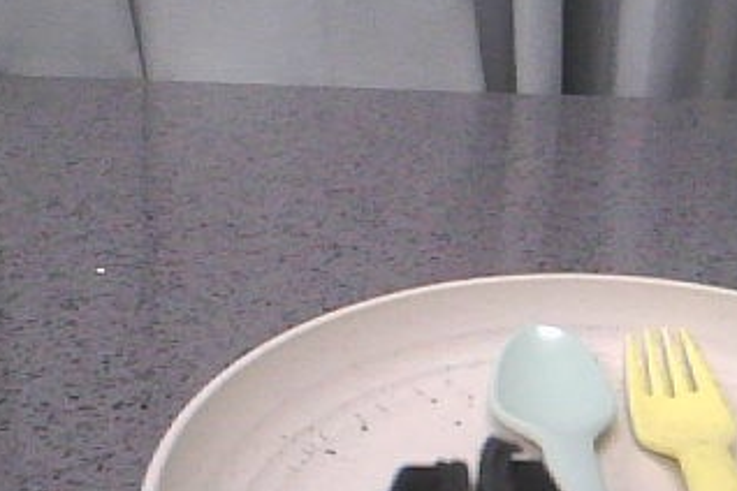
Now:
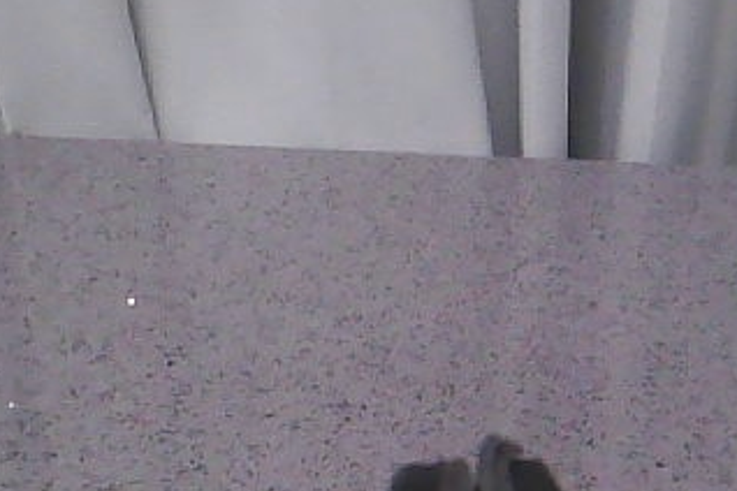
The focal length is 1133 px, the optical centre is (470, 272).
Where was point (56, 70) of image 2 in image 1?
[43, 8]
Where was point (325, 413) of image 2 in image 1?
[314, 251]
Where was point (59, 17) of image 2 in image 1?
out of view
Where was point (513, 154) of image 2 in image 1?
[507, 89]
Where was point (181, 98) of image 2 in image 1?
[169, 38]
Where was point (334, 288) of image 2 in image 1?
[324, 173]
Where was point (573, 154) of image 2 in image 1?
[568, 90]
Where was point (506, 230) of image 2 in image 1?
[501, 138]
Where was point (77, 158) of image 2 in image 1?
[61, 94]
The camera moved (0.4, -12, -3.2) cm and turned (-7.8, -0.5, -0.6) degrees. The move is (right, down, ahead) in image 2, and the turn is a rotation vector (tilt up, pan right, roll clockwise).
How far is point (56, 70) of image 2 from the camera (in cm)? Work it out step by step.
In image 1: (43, 8)
Lens distortion: small
Corrected for the turn = (43, 8) rotated by (7.8, 0.5, 0.6) degrees = (40, -165)
Shift in y = -165 - 70 = -235 px
Pixels from centre = -165 - 272 = -437 px
Depth = (focal length · move down - pixels from centre · move ahead) / shift = (1133 · (-12) - (-437) · (-3.2)) / (-235) = (-13596 - 1398.4) / (-235) = -14994.4 / (-235) = 63.8 cm
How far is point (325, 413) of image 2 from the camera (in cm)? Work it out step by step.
In image 1: (314, 251)
Lens distortion: small
Corrected for the turn = (314, 251) rotated by (7.8, 0.5, 0.6) degrees = (323, 94)
Shift in y = 94 - 413 = -319 px
Pixels from centre = 94 - 272 = -178 px
Depth = (focal length · move down - pixels from centre · move ahead) / shift = (1133 · (-12) - (-178) · (-3.2)) / (-319) = (-13596 - 569.6) / (-319) = -14165.6 / (-319) = 44.4 cm
